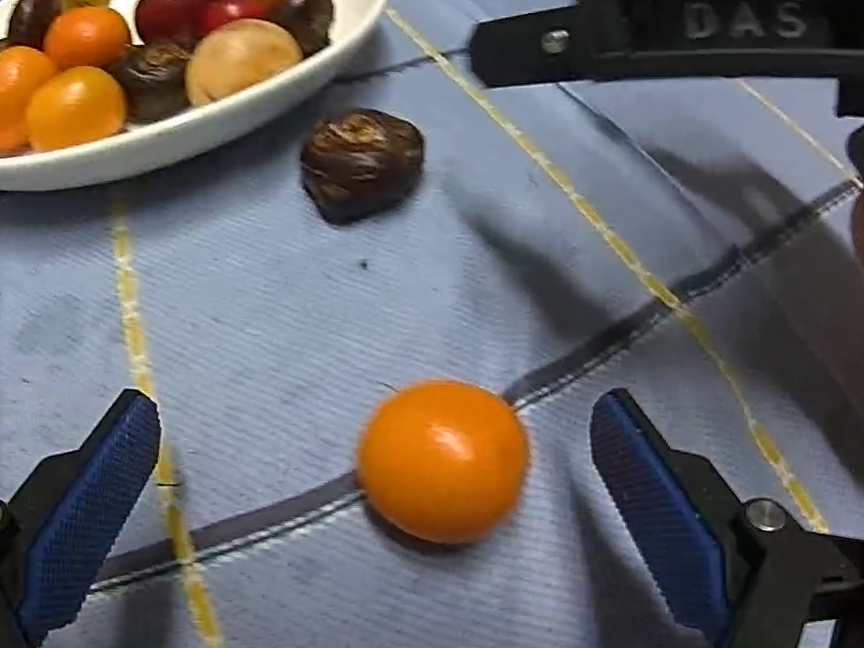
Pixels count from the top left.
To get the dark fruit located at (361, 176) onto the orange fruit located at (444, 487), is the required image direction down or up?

down

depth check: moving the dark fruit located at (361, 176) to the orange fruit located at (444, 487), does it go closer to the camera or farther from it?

closer

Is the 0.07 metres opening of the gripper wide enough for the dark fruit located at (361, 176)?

yes

